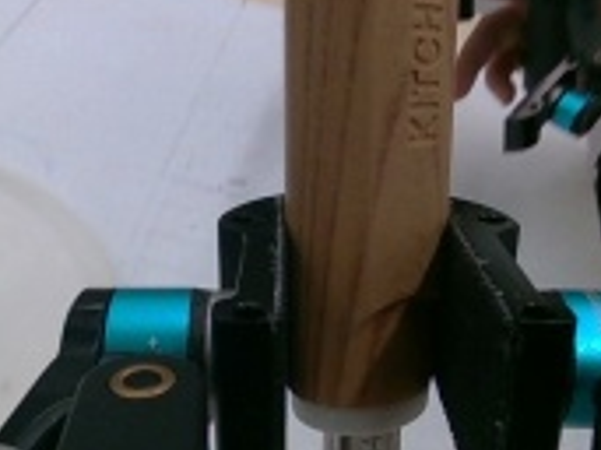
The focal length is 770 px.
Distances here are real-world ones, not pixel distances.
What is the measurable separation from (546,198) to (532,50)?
0.15 meters

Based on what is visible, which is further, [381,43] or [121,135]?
[121,135]

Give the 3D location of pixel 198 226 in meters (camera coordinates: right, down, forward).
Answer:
(-0.052, 0.001, 0.385)

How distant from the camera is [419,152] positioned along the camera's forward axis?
3.27 inches

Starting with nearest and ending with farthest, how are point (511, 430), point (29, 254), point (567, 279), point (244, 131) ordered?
point (511, 430), point (29, 254), point (567, 279), point (244, 131)

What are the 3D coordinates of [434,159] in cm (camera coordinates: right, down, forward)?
(1.5, -0.7, 8.4)

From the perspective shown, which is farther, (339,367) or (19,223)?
(19,223)

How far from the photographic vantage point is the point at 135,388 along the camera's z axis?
0.210 ft

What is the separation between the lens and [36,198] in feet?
1.19

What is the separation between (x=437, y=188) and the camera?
0.278ft

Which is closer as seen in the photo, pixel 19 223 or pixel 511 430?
pixel 511 430

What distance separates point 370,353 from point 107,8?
1.529 ft

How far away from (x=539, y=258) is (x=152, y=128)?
0.23 meters

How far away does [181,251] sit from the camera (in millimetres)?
372

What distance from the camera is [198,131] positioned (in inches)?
17.18

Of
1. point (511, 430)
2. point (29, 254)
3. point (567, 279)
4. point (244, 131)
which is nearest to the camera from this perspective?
point (511, 430)

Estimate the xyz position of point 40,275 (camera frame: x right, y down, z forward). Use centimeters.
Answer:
(-11.4, 2.2, 33.3)

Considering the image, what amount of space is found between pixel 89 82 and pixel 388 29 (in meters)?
0.39

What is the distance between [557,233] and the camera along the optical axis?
1.438 ft

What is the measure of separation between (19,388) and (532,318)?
0.878 feet

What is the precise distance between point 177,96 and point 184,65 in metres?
0.03

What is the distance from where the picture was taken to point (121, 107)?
0.44 metres

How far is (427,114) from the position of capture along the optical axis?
3.27 inches
